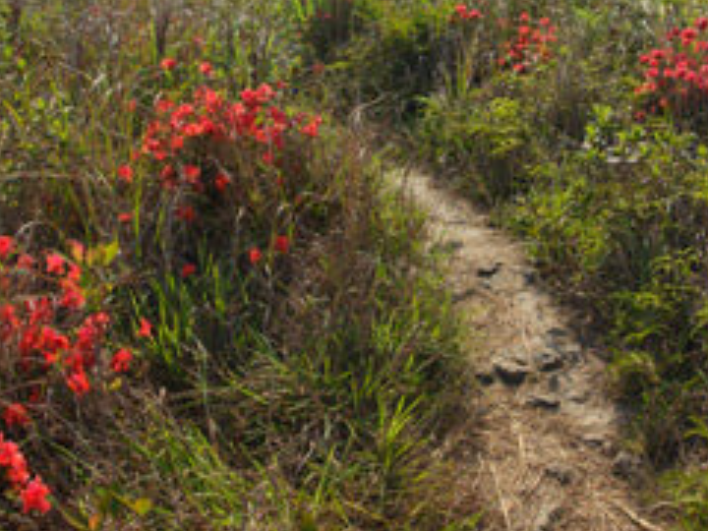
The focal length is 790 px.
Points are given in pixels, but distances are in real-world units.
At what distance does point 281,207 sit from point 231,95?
3.02 ft

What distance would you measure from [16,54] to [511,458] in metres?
2.83

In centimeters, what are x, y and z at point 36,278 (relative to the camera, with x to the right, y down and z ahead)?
(-89, 2, 232)

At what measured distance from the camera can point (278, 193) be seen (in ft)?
8.86

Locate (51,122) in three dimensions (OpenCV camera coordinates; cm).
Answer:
(-100, -49, 267)

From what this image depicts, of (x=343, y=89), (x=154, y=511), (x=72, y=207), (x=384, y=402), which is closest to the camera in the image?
(x=154, y=511)

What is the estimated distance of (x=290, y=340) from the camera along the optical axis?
2.31 meters

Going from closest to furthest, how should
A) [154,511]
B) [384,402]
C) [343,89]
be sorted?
1. [154,511]
2. [384,402]
3. [343,89]

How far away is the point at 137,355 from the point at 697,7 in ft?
12.0

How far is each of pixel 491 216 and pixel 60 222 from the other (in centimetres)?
168

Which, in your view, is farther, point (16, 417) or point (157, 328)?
point (157, 328)

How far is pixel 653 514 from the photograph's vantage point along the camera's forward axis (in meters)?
2.08

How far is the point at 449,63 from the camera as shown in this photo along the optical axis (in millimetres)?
4331

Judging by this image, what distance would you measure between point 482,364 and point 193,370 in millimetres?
901

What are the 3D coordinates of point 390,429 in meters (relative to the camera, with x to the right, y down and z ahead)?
(0.10, 0.41, 2.10)

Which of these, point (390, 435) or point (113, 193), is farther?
point (113, 193)

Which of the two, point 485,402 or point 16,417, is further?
point 485,402

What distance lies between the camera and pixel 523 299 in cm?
284

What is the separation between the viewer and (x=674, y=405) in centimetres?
224

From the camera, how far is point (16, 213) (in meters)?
2.59

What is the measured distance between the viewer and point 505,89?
396 cm

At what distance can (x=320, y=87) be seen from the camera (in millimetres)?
4167

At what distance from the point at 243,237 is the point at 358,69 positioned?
2064 millimetres
